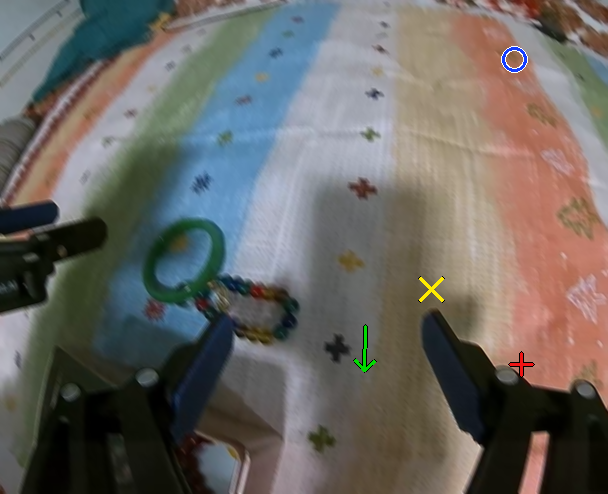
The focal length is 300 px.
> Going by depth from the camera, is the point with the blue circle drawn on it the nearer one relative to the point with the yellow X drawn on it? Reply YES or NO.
NO
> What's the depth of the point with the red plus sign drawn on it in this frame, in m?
0.143
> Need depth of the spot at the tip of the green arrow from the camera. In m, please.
0.162
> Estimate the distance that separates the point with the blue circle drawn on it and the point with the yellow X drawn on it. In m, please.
0.377
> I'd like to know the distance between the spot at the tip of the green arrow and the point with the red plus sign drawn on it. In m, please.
0.105
